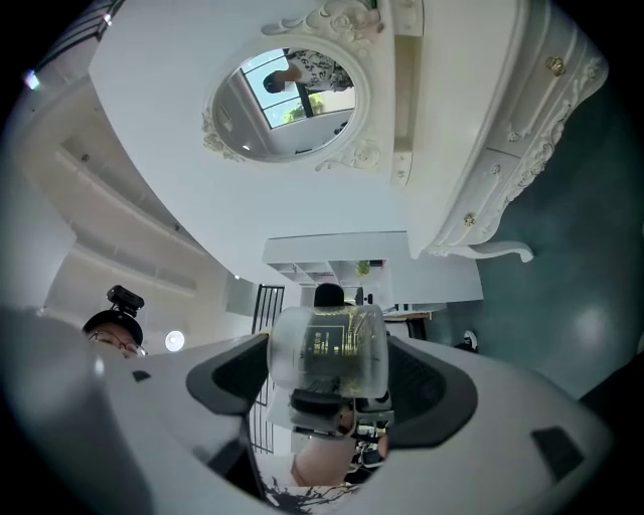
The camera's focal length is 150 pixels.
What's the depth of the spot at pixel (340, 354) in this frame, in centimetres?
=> About 8.6 centimetres.
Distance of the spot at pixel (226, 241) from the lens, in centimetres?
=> About 163.4 centimetres.
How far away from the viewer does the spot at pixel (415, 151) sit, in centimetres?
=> About 43.7 centimetres.
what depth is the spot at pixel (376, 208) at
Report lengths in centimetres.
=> About 96.6 centimetres.
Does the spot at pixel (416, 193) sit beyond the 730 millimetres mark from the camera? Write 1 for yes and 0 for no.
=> 0
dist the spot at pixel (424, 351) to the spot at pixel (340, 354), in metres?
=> About 0.050 metres.
